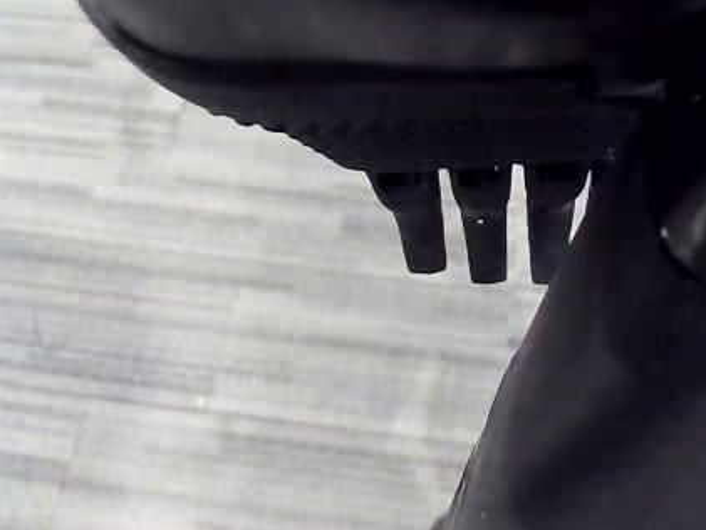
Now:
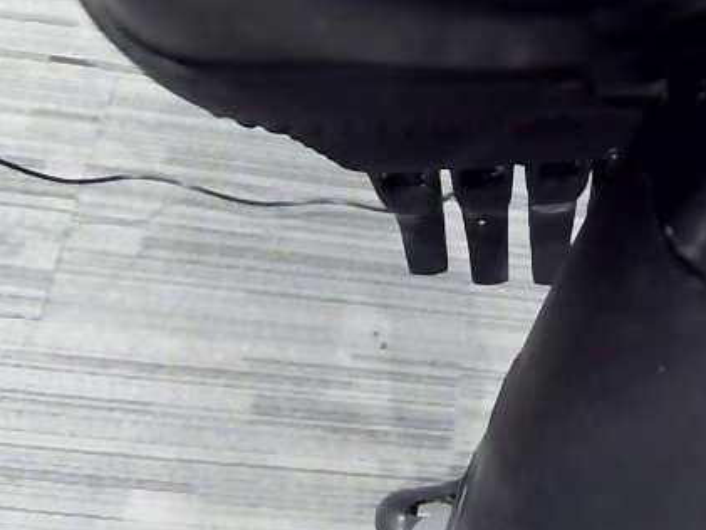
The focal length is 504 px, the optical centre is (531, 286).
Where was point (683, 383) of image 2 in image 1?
on the gripper
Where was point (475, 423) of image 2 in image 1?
hidden
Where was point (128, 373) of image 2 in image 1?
[240, 193]
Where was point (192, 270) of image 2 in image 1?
hidden
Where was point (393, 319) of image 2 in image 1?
hidden
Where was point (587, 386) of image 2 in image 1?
on the gripper
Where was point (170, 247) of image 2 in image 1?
hidden
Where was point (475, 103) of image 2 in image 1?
on the gripper
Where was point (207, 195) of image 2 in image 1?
hidden
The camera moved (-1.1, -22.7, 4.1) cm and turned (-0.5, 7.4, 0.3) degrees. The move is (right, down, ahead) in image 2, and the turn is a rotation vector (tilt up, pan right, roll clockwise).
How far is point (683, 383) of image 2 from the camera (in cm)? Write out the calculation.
Match in image 1: it moves with the camera, so can't triangulate
Depth ≈ 6.0 cm
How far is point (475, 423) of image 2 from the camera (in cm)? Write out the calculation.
Match in image 1: hidden, so can't triangulate
Depth ≈ 62.2 cm
